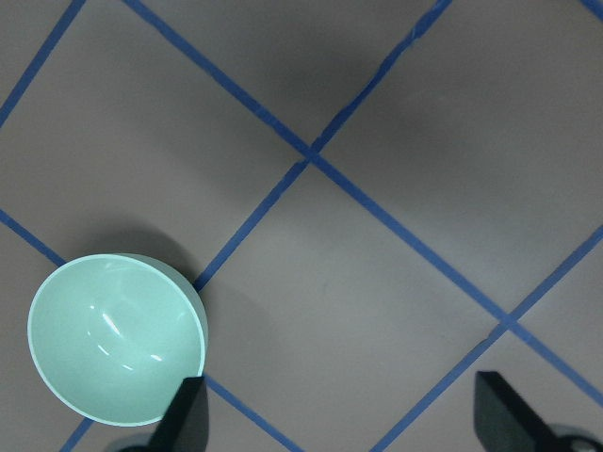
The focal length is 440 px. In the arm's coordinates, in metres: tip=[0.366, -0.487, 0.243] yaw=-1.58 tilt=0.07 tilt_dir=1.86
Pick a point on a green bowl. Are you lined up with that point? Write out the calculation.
Green bowl: pixel (118, 320)
Spot straight below the gripper: (337, 256)
Error right in the image ≈ -0.203 m
Error up in the image ≈ -0.058 m
Image right, in the arm's axes = (cos(yaw), sin(yaw)) = (cos(-1.58), sin(-1.58)) = (-0.009, -1.000)
Image up, in the arm's axes = (-sin(yaw), cos(yaw)) = (1.000, -0.009)
Move = error right · image right + error up · image up = -0.203 · (-0.009, -1.000) + (-0.058) · (1.000, -0.009) = (-0.056, 0.204) m
New position = tip + move = (0.366, -0.487) + (-0.056, 0.204) = (0.310, -0.283) m
Length of the move = √((-0.056)² + 0.204²) = 0.212 m
Lined up (within 0.02 m)? 0.212 ≥ 0.02, so no
